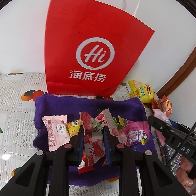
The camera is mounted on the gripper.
I'd like the distance from the camera to the purple cloth seen at (68, 105).

About 235 millimetres

At what distance from the camera does the red paper bag seen at (89, 49) appear?

About 173 millimetres

Please report the distance between the lens and the spot at pixel (47, 134).

About 163 millimetres

